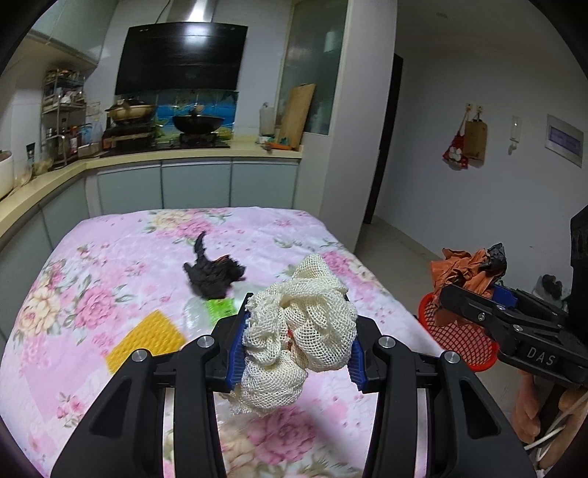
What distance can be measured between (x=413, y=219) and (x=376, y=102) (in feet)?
4.887

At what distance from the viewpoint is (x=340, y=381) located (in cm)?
20.8

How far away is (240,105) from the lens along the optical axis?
137.4 centimetres

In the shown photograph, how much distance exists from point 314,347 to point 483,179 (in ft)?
6.767

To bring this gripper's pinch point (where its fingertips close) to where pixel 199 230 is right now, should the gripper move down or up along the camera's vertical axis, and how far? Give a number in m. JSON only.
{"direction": "up", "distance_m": 0.063}

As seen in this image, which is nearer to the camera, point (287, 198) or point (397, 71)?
point (287, 198)

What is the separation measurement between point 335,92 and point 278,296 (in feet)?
3.474

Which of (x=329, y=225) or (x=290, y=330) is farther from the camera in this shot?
(x=329, y=225)

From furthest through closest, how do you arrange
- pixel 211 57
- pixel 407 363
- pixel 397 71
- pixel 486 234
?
pixel 397 71 → pixel 486 234 → pixel 211 57 → pixel 407 363

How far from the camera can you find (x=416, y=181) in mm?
1961

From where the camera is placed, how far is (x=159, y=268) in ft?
1.062

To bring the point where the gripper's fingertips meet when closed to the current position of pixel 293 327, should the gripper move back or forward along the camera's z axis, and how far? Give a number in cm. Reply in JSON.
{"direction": "back", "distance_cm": 3.9}

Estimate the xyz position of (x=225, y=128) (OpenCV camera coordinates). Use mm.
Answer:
(-485, -826, 1417)

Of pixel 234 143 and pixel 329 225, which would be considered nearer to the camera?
pixel 329 225

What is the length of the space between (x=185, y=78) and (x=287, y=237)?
1.360 meters

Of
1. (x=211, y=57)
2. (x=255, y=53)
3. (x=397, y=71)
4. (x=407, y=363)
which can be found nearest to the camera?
(x=407, y=363)

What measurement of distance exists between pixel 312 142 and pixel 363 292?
0.944m

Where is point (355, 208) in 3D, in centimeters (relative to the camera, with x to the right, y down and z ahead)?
(33.6, -19.4, 119.3)

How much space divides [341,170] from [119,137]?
1157 mm

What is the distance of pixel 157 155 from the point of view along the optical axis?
872mm

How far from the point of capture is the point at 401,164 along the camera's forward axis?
208.2 cm

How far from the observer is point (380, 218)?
8.195 feet

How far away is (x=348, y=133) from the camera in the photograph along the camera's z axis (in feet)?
3.111

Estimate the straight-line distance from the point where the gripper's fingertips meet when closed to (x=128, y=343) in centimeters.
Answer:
14.8

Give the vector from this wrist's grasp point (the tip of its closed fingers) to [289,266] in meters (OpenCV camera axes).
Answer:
(-0.008, 0.002, 0.251)

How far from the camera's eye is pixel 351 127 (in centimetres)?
93.7

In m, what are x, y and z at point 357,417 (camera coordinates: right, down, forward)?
(0.063, 0.170, 0.169)
